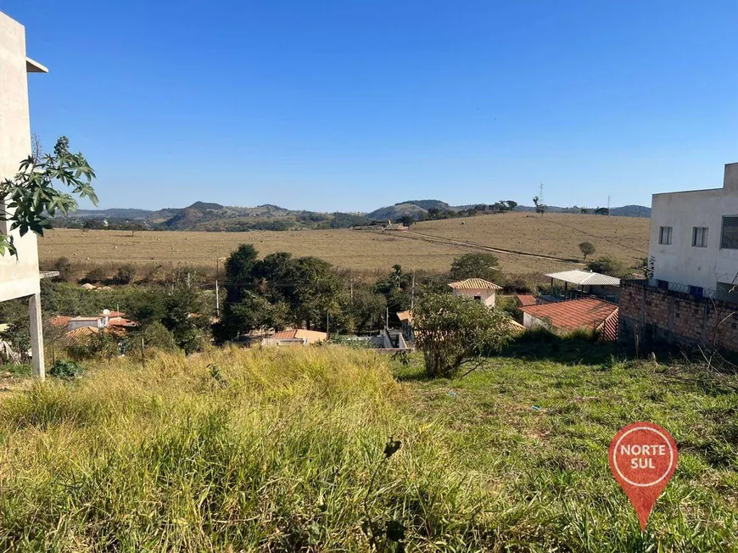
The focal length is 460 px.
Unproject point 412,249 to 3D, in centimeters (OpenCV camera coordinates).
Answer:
(525, -321, 5522)

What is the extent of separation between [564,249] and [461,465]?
5525cm

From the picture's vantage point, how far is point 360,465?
116 inches

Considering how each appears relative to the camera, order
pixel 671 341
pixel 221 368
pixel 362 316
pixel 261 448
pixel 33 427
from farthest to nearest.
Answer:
pixel 362 316
pixel 671 341
pixel 221 368
pixel 33 427
pixel 261 448

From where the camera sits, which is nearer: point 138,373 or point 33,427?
point 33,427

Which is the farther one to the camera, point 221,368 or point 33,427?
point 221,368

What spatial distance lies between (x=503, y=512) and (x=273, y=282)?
97.5 feet

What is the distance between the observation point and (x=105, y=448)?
126 inches

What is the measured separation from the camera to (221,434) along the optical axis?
10.1 ft

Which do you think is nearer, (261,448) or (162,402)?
(261,448)

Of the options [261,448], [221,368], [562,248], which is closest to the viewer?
[261,448]

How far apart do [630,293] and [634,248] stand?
146 ft

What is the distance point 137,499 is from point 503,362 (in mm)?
9605

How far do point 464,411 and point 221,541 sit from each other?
4.46 m

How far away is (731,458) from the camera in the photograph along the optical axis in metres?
4.30

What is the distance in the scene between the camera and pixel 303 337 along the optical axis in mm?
21016

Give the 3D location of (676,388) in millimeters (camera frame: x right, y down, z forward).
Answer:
(4818, 1761, 7199)

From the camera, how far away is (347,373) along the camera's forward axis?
6320 mm

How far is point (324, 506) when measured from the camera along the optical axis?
8.45 feet

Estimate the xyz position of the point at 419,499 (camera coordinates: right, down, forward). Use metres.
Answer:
(0.29, 1.28, 2.64)

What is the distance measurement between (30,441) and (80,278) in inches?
1633

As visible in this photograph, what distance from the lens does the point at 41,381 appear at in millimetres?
5852

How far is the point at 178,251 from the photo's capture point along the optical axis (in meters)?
52.7
